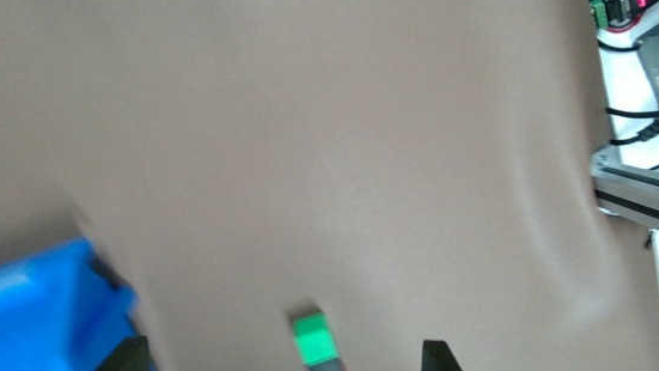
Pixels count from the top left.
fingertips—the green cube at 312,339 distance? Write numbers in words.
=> thirty-three centimetres
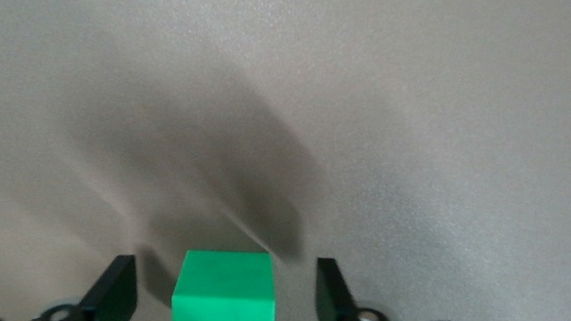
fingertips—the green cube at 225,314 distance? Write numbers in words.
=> four centimetres
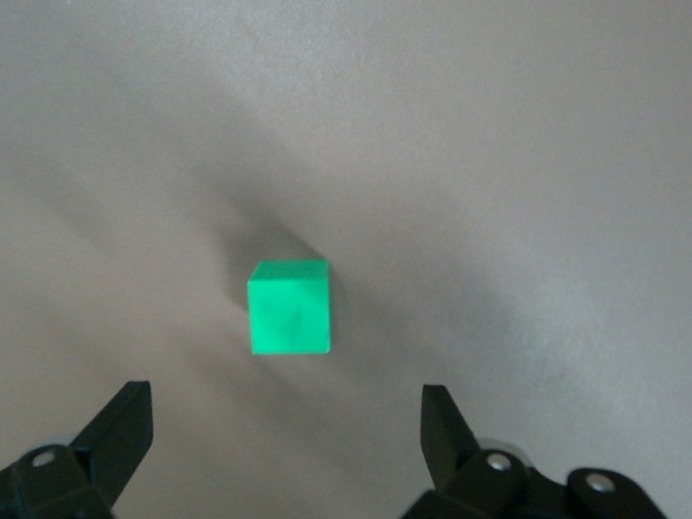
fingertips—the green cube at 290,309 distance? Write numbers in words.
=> four centimetres
